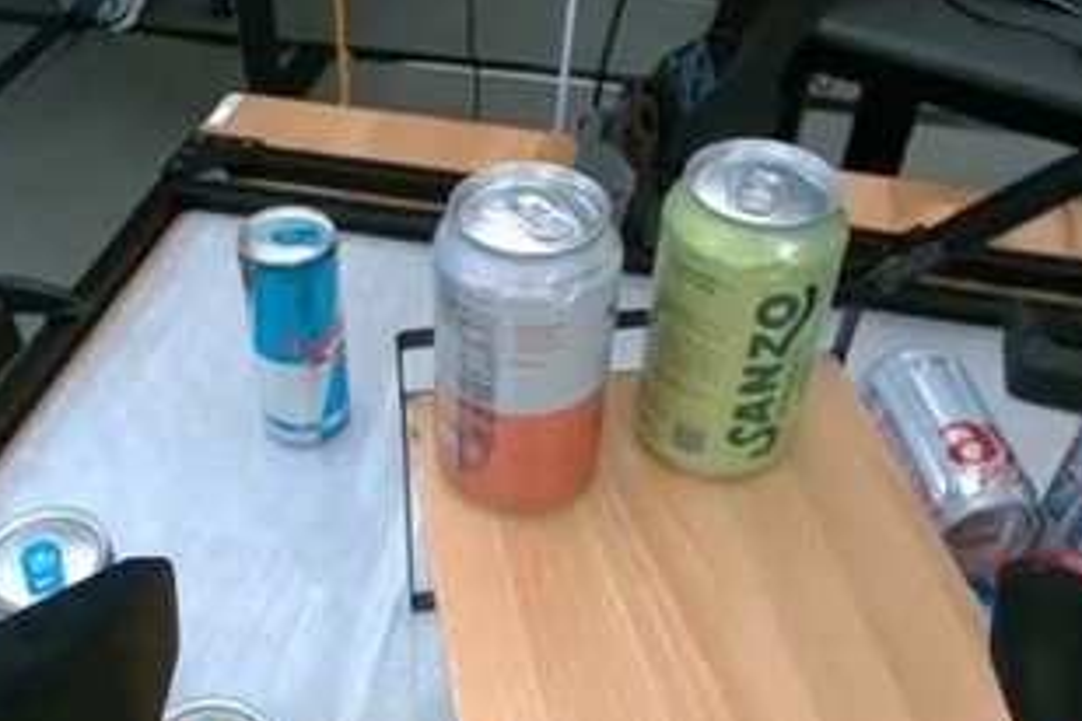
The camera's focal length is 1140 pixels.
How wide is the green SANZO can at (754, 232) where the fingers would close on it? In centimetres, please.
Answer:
5.8 cm.
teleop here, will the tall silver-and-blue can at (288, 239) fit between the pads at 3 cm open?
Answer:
No.
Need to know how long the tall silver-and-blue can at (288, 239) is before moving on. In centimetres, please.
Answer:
14.0 cm.
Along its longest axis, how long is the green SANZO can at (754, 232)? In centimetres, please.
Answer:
12.8 cm.
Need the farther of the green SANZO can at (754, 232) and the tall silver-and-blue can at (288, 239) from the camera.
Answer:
The tall silver-and-blue can.
